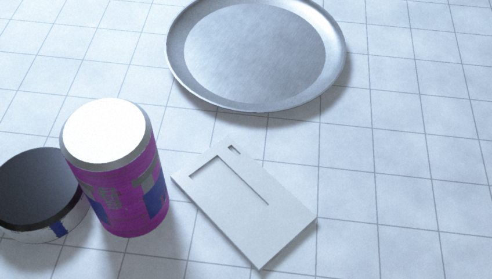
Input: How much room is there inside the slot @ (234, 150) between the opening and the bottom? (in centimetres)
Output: 0.4
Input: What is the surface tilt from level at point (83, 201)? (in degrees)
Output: 90
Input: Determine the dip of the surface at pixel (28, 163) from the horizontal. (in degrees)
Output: 0
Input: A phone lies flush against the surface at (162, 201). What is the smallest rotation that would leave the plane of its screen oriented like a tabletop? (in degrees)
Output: 90
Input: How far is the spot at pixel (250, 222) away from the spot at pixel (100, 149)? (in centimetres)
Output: 15.7
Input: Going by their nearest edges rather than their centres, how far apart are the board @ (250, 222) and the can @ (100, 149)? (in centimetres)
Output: 1.0
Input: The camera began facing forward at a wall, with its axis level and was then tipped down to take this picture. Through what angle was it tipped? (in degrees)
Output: 55
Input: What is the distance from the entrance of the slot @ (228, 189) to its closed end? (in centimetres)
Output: 0.4
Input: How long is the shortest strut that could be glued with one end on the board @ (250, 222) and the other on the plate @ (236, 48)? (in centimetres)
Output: 2.8
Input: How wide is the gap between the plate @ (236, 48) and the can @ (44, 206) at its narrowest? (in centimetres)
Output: 13.6
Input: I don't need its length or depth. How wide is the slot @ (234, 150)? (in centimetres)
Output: 0.5
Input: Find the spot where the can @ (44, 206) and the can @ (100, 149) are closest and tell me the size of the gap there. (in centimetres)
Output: 0.7
